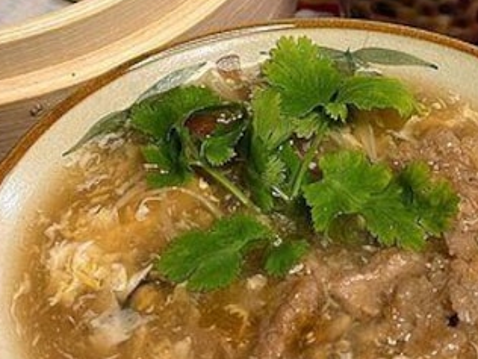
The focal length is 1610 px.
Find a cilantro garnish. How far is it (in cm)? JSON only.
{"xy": [285, 164], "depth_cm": 39.7}
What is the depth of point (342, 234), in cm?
39.1
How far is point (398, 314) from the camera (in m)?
0.374
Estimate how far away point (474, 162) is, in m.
0.404
